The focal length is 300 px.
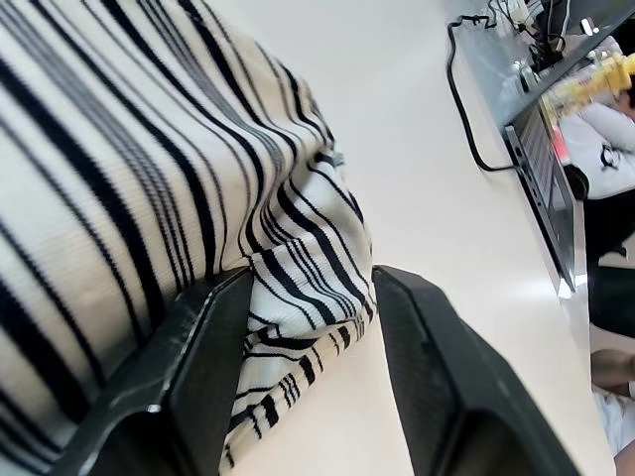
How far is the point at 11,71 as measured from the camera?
0.056 meters

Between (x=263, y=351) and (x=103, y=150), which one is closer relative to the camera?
(x=103, y=150)

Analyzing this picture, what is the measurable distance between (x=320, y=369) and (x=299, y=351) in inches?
0.55

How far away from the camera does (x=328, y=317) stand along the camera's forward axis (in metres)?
0.106

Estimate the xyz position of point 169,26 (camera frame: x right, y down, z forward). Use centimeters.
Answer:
(-4.1, -6.5, 8.4)

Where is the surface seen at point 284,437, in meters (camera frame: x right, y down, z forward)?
(-0.011, 0.061, 0.102)

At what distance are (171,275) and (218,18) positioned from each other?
0.082m

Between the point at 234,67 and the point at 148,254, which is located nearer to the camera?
the point at 148,254

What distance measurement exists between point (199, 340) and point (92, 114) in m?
0.053

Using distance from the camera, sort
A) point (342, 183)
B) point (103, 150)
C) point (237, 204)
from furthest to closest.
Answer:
point (342, 183) > point (237, 204) > point (103, 150)

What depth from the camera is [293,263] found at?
11.0 centimetres

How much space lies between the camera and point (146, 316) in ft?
0.230

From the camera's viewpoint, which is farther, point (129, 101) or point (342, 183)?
point (342, 183)

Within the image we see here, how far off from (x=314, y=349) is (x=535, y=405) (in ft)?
0.222

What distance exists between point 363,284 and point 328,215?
0.100 feet

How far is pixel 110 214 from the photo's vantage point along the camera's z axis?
0.060m

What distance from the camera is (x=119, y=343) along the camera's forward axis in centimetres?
6.7

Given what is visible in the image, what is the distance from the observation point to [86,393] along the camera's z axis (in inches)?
2.48

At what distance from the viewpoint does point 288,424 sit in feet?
0.339

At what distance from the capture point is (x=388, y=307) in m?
0.083

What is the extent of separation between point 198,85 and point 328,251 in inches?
2.67

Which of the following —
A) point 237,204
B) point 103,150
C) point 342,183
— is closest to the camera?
point 103,150

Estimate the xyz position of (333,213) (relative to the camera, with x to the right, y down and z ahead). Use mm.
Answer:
(7, -17, 119)
